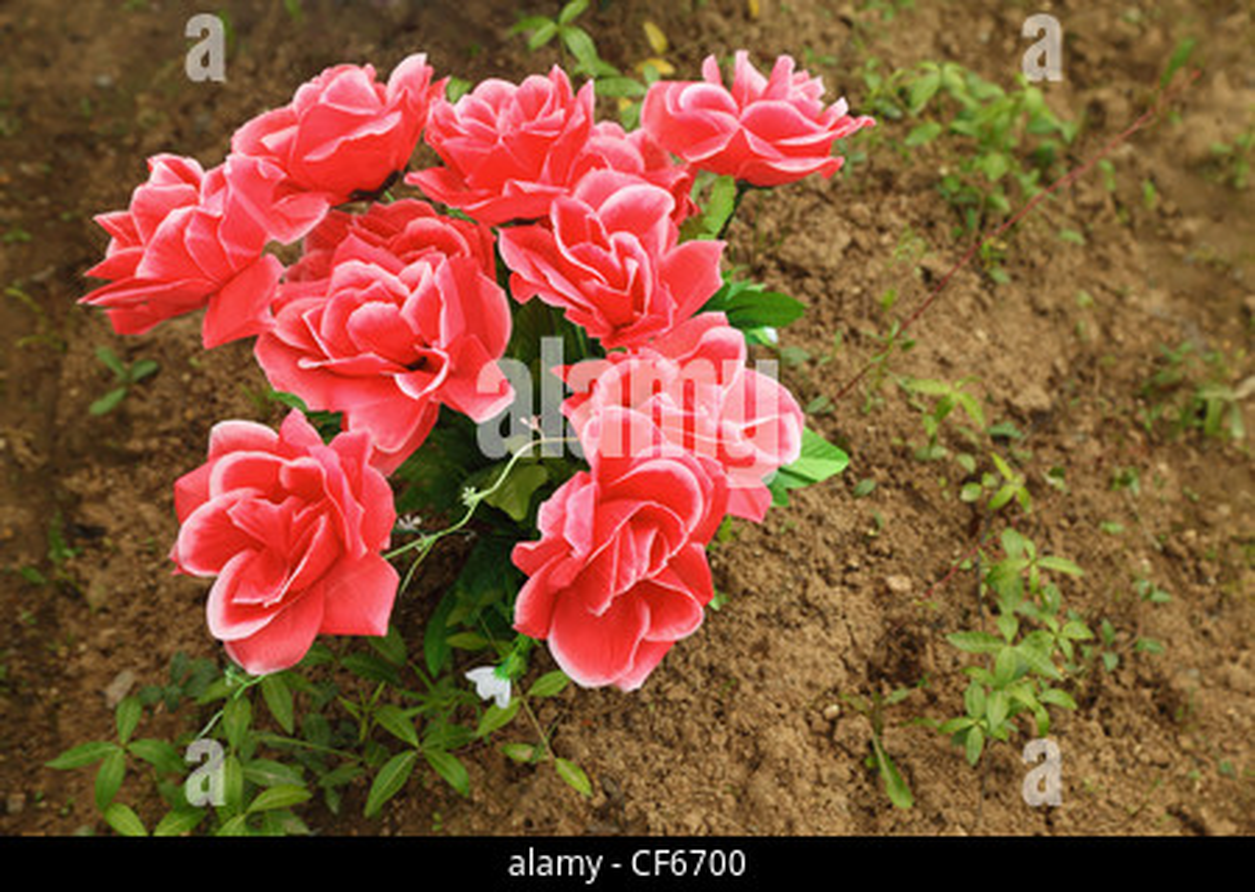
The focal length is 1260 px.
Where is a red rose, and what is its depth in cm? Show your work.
Location: (620, 553)
Opposite edges: (581, 684), (656, 430)
Apparent span = √((656 − 581)² + (684 − 430)²) = 265 px
True span ≈ 9.3 cm
Distance from the camera = focal length × true span ÷ apparent span = 1260 × 9.3 ÷ 265 = 44.2 cm
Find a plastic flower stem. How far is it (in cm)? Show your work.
Location: (469, 503)
Opposite edges: (386, 558), (570, 439)
Apparent span = √((570 − 386)² + (558 − 439)²) = 219 px
True span ≈ 8.6 cm
Distance from the camera = focal length × true span ÷ apparent span = 1260 × 8.6 ÷ 219 = 49.5 cm
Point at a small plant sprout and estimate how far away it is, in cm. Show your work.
Location: (1016, 648)
Opposite edges: (974, 765), (1041, 556)
Apparent span = √((1041 − 974)² + (765 − 556)²) = 219 px
True span ≈ 12.2 cm
Distance from the camera = focal length × true span ÷ apparent span = 1260 × 12.2 ÷ 219 = 70.2 cm
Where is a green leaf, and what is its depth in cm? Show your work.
Location: (754, 308)
Opposite edges: (709, 299), (804, 313)
Apparent span = √((804 − 709)² + (313 − 299)²) = 96 px
True span ≈ 4.6 cm
Distance from the camera = focal length × true span ÷ apparent span = 1260 × 4.6 ÷ 96 = 60.4 cm
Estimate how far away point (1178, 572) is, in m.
0.828
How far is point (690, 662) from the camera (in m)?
0.719
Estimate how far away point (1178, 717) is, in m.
0.767
